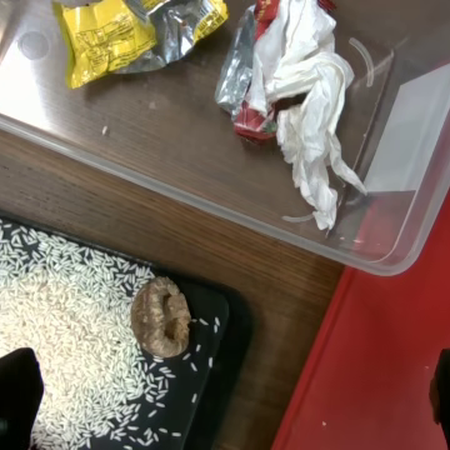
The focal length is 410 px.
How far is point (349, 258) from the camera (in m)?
0.20
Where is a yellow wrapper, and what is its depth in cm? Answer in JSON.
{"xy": [108, 35], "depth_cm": 25.1}
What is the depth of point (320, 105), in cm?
23.8
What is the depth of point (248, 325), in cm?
29.1
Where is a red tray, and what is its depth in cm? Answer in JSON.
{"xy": [403, 316], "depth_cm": 30.7}
